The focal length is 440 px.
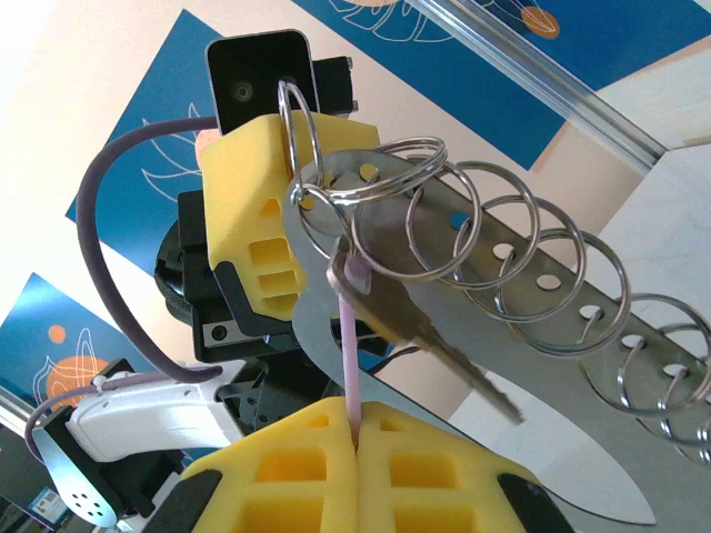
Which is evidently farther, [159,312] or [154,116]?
[159,312]

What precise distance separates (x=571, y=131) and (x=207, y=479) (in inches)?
30.64

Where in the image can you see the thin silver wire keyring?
(297, 116)

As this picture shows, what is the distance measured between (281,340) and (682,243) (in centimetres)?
50.9

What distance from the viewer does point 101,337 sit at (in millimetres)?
804

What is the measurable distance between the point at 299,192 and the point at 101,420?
333mm

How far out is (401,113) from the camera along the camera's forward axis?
71.2 cm

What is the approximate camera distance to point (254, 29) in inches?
27.89

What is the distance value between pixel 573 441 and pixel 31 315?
0.907 metres

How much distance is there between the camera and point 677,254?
0.474 m

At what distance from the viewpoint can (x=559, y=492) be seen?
41.1cm

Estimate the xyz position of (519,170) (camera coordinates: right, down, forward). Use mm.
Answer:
(272, -157, 712)

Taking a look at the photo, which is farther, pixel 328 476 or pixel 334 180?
pixel 334 180

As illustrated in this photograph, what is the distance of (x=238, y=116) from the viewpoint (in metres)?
0.176

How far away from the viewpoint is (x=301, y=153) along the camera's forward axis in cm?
9.4

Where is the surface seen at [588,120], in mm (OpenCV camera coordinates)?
(368, -229, 677)

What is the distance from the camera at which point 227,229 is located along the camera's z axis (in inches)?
4.06
